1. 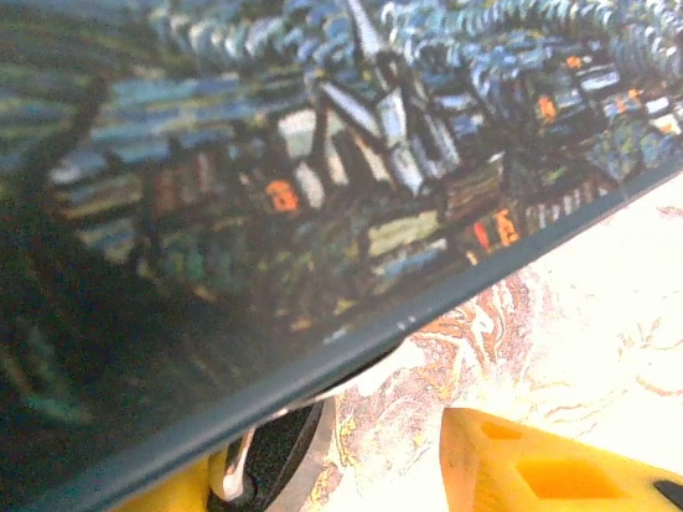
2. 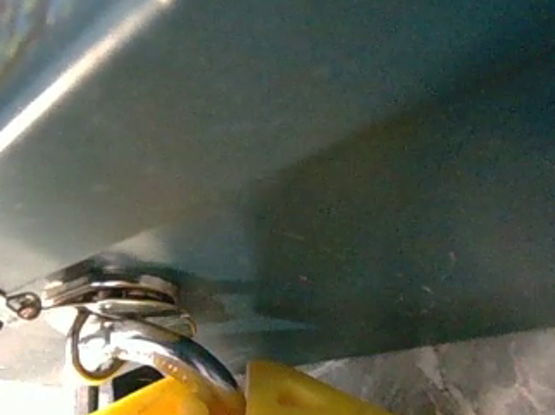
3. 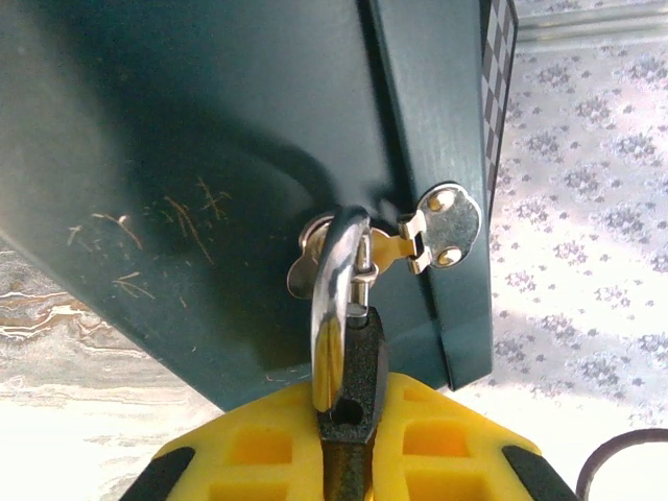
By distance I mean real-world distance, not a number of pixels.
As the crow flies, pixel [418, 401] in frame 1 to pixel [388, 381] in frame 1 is 0.4 inches.
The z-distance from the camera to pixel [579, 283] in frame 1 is 6.6 inches.
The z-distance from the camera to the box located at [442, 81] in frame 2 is 1.6 inches.
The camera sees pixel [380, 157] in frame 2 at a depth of 1.9 inches.
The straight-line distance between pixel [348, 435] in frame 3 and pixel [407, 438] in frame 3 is 0.4 inches.
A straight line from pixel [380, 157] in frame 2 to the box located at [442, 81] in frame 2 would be 0.4 inches long.
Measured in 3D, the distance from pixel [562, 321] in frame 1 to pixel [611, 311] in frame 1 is 1.1 inches.
